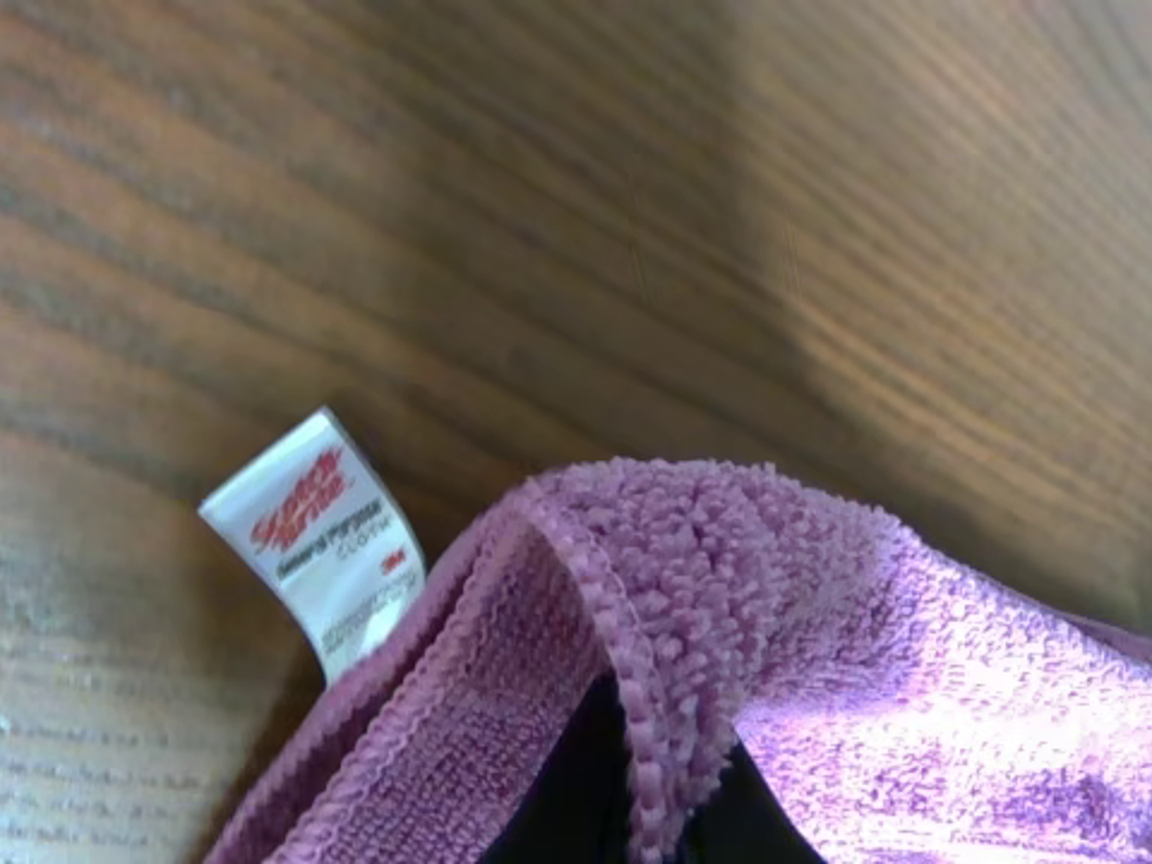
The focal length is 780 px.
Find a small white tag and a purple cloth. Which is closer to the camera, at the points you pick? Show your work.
Small white tag: at (306, 514), depth: about 11.1 cm
Purple cloth: at (973, 728), depth: about 17.1 cm
Depths: 11.1 < 17.1
Closer to the camera: small white tag
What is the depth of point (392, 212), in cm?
12.1
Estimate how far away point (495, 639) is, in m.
0.10
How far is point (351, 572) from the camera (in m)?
0.11
